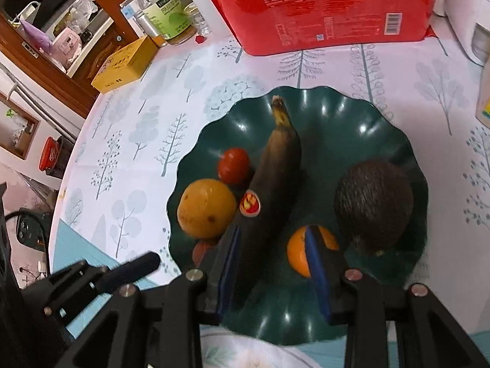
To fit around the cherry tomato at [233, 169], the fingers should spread 3.1 centimetres.
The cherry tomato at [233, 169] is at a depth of 20.6 centimetres.
